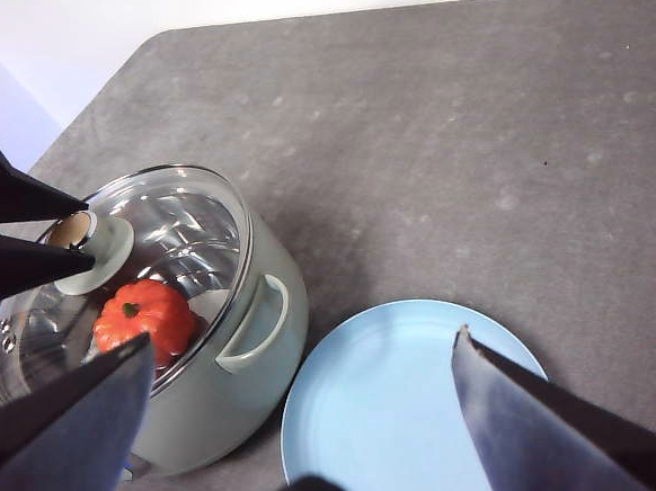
**To approach the lid, should a gripper at the image's centre head left or right in the picture?
A: left
B: right**
A

**Which side should I shove the lid from, left or right, so it slides out of the frame across the more distant side edge?
A: right
B: left**
B

**Suppose the pumpkin gets bumped rightward in the photo. Does that move it toward the centre?
A: no
B: yes**
B

